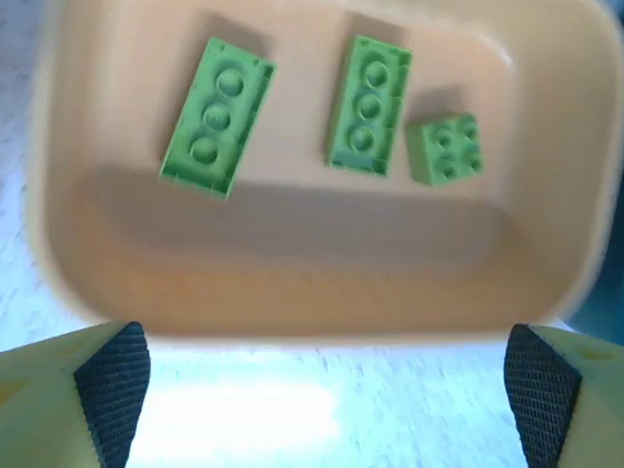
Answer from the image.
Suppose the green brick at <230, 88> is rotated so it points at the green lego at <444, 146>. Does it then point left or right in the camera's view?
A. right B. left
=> A.
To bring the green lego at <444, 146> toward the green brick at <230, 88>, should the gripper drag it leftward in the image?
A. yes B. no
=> A.
